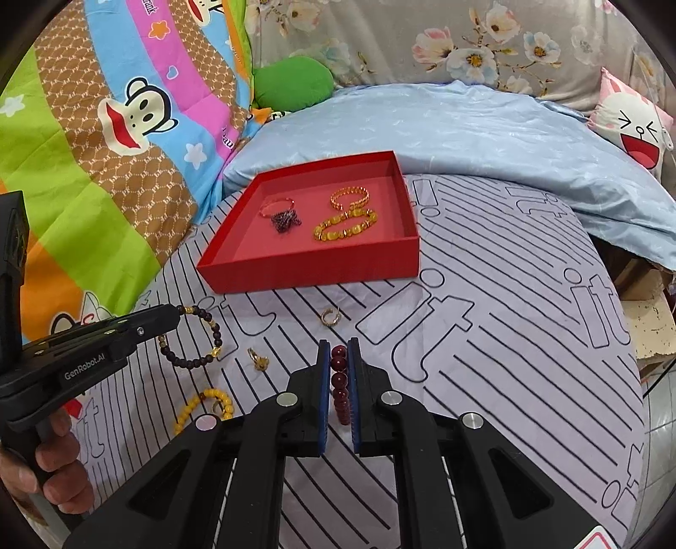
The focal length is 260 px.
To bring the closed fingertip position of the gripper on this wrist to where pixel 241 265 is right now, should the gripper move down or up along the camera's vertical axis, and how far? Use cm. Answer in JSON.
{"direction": "up", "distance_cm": 5.6}

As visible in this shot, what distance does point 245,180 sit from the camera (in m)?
0.510

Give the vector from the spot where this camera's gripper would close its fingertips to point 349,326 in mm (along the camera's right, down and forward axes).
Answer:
(8, 2, 106)

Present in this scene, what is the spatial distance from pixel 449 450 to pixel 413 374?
132mm

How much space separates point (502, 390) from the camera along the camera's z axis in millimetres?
164

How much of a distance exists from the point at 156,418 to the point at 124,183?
1.268 ft

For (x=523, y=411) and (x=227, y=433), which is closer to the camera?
(x=227, y=433)

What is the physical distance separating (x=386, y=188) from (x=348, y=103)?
615 millimetres

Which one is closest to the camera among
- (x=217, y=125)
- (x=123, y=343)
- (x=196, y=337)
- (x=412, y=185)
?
(x=123, y=343)

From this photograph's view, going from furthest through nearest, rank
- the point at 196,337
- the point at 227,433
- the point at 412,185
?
the point at 412,185 → the point at 196,337 → the point at 227,433

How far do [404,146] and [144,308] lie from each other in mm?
510

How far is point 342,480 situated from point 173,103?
2.381 feet

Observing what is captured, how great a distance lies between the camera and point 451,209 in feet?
1.050

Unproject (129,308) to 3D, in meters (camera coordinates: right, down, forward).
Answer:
(-0.344, 0.040, 0.326)

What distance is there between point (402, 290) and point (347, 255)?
0.064 m

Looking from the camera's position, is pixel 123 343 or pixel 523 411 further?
pixel 523 411

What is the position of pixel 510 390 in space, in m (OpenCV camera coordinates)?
(0.134, 0.083, 0.161)

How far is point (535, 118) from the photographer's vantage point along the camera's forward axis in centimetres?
51.9

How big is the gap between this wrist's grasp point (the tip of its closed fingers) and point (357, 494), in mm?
112

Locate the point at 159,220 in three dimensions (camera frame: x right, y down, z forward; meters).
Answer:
(-0.317, -0.112, 0.371)

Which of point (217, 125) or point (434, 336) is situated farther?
point (217, 125)

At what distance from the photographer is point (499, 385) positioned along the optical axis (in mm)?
167

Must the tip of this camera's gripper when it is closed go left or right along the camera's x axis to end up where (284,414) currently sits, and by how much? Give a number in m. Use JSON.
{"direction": "left", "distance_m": 0.017}

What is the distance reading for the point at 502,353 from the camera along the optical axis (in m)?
0.183

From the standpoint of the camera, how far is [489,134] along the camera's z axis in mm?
419

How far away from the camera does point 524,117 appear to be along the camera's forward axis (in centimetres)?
52.5

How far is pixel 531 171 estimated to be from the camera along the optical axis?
0.323 metres
